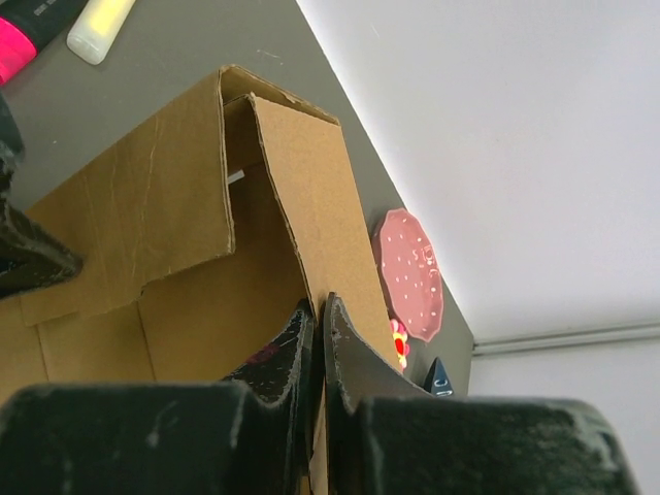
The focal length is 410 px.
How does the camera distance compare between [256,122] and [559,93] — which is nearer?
[256,122]

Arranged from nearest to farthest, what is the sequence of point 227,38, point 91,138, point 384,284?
point 91,138 < point 227,38 < point 384,284

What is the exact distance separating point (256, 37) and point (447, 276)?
0.531 metres

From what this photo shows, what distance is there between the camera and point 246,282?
20.2cm

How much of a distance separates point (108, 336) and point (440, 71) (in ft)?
1.734

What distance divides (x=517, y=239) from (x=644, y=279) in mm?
205

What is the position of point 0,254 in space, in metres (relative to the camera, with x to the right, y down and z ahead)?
(-0.108, 0.001, 0.131)

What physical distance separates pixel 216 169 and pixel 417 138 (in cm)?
55.9

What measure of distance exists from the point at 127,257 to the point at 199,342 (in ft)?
0.289

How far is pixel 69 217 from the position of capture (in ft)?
0.590

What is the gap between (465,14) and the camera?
51.3 cm

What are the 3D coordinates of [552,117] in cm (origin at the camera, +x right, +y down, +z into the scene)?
(30.6, -18.4, 55.0)

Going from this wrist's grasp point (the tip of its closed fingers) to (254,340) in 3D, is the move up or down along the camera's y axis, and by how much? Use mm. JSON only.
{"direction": "down", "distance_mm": 25}

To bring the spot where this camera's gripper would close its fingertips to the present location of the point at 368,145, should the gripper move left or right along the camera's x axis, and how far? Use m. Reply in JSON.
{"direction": "right", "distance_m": 0.064}

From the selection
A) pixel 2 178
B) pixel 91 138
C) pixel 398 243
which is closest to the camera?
pixel 2 178

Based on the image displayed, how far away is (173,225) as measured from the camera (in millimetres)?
136

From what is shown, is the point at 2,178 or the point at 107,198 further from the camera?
the point at 107,198

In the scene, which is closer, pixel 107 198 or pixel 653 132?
pixel 107 198

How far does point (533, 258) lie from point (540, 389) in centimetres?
23.2

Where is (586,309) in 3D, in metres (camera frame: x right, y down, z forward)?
(0.457, 0.105, 0.714)

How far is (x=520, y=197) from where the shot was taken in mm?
633

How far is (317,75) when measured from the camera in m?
0.546

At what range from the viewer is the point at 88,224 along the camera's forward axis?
6.73 inches

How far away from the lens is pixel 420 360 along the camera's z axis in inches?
22.96

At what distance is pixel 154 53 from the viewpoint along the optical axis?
0.330 m

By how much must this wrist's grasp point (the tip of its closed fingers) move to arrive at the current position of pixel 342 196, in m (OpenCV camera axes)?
(0.009, -0.042, 0.011)

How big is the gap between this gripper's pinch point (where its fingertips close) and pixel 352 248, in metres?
0.026
